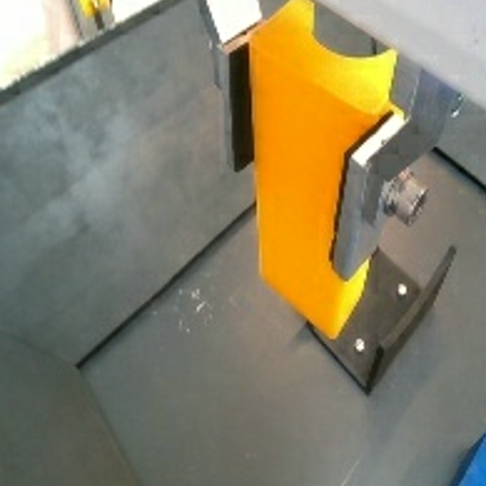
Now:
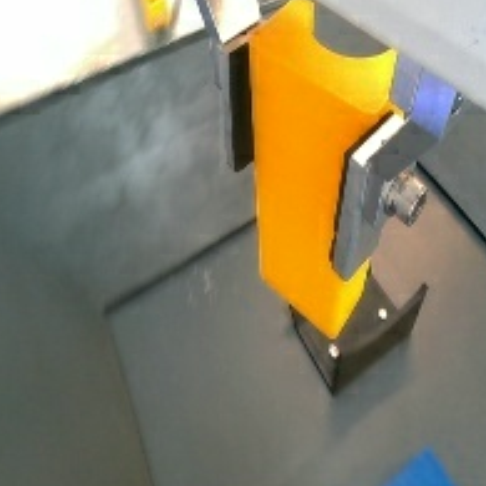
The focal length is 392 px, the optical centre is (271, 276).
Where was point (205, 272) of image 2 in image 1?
[193, 290]
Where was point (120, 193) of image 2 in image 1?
[78, 218]
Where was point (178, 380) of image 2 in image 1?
[185, 426]
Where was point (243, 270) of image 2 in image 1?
[236, 278]
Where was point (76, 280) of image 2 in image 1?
[35, 338]
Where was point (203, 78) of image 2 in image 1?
[160, 64]
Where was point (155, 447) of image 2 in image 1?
out of view
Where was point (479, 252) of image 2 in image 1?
[480, 202]
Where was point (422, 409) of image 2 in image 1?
[463, 383]
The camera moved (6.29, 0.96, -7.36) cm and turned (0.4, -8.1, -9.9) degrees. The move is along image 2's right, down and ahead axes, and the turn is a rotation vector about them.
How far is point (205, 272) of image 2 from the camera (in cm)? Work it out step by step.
Same point in image 1: (193, 290)
Lens distortion: small
With the camera's turn undone = (193, 290) rotated by (-0.4, 8.1, 9.9) degrees = (248, 284)
Shift in x = 248 - 205 = 43 px
Pixels from centre = 248 - 271 = -23 px
Depth = (focal length * move right - pixels from centre * move ahead) / shift = (392 * 6.29 - (-23) * (-7.36)) / 43 = (2465.68 - 169.28) / 43 = 2296.4 / 43 = 53.4 cm
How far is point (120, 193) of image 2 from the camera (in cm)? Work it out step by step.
Same point in image 1: (78, 218)
Lens distortion: small, but non-square pixels can throw off triangulation
Depth: about 50.4 cm
